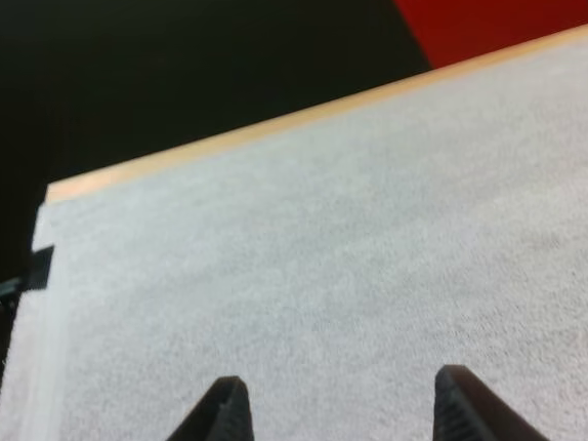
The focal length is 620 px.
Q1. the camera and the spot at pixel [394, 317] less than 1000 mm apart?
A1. yes

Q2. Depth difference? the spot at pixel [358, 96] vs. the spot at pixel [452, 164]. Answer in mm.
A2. It's 162 mm deeper.

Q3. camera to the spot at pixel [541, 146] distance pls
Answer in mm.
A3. The depth is 617 mm.

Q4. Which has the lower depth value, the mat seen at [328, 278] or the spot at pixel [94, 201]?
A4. The mat seen at [328, 278] is closest.

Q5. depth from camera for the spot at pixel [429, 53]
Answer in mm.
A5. I'd estimate 1109 mm.

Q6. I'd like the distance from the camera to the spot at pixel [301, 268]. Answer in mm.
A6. I'd estimate 559 mm.

